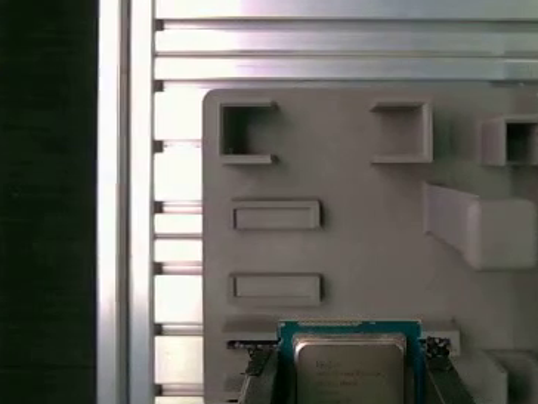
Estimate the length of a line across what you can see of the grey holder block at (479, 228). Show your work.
True span: about 2.8 cm
Opposite edges: (473, 268), (484, 201)
Span in the image = sqrt((484 - 473)^2 + (268 - 201)^2) = 68 px
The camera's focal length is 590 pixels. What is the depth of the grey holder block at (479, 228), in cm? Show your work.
Distance = focal length * true span / span in the image = 590 * 2.8 / 68 = 24.3 cm
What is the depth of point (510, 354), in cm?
37.3
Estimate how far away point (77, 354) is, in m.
1.212
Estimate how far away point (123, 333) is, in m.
0.386
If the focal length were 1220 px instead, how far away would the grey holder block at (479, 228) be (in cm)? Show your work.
Distance = focal length * true span / span in the image = 1220 * 2.8 / 68 = 50.2 cm
